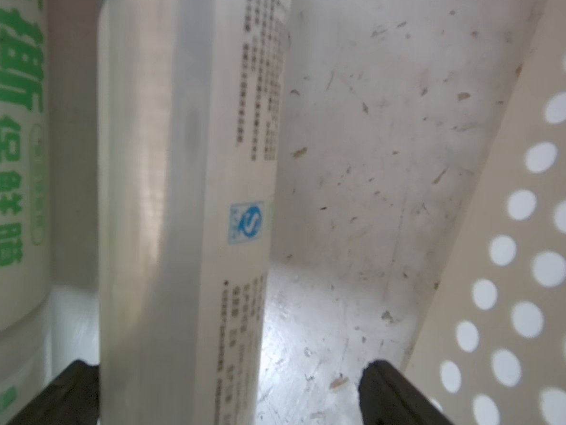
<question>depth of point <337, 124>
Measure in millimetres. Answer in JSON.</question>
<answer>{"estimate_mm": 120}</answer>
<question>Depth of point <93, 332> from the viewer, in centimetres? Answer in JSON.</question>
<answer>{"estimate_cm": 11.4}</answer>
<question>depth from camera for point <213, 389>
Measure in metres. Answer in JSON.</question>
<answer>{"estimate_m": 0.081}</answer>
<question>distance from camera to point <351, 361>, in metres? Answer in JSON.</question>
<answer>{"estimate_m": 0.142}</answer>
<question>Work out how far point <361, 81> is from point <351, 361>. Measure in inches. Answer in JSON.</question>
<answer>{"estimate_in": 4.1}</answer>
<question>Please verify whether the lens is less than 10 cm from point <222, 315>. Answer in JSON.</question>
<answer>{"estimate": true}</answer>
